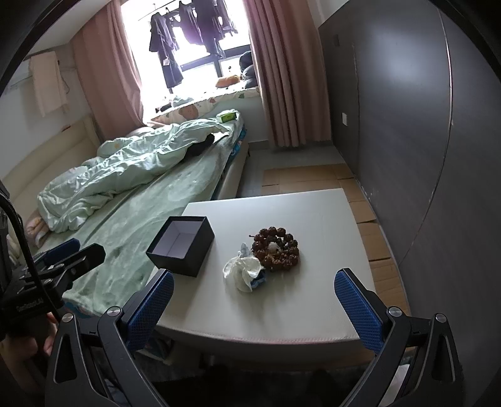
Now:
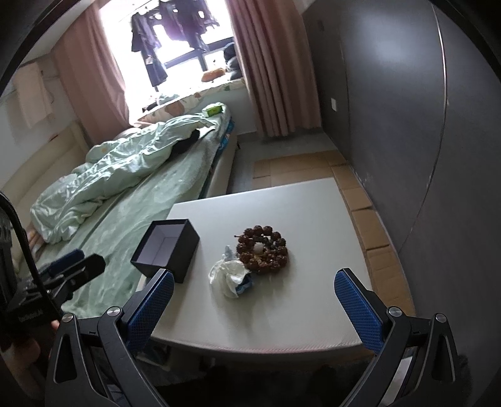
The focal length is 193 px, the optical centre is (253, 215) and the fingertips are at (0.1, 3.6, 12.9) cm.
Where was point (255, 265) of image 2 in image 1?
[269, 263]
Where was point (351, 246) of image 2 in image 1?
[356, 250]
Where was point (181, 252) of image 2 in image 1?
[197, 247]
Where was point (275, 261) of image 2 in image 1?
[287, 259]
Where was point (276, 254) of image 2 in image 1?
[288, 253]
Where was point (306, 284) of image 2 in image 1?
[315, 282]
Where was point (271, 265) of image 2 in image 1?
[284, 263]
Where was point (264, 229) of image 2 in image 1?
[278, 231]
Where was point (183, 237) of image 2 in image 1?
[200, 233]
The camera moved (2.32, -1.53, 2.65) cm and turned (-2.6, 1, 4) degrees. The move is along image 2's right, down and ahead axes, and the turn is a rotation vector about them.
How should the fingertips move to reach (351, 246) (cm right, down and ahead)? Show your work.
Match in image 1: (356, 250)
Lens distortion: noticeable, but triangulation still works here
With the camera's turn undone = (356, 250) rotated by (2.6, -1, -4) degrees = (353, 234)
Parallax in y = 234 - 246 = -12 px
Pixels from centre = 234 - 215 = 19 px
Depth = (focal length * move down - pixels from centre * move ahead) / parallax = (193 * (-1.53) - 19 * 2.65) / (-12) = (-295.29 - 50.35) / (-12) = -345.64 / (-12) = 28.8 cm
Right of the camera: about 16.3 cm
Down from the camera: about 5.1 cm
From the fingertips = (right, down, depth) - fingertips = (16.3, 5.1, 28.8) - (0.1, 3.6, 12.9) = (16.2, 1.5, 15.9) cm
If I closed now, would that point be between the fingertips? no
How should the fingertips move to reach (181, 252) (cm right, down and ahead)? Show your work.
Match in image 1: (197, 247)
Lens distortion: too large to triangulate
Depth: about 33.5 cm
Right of the camera: about -13.3 cm
Down from the camera: about 6.8 cm
From the fingertips = (right, down, depth) - fingertips = (-13.3, 6.8, 33.5) - (0.1, 3.6, 12.9) = (-13.4, 3.2, 20.6) cm
If I closed now, would that point be between the fingertips? no
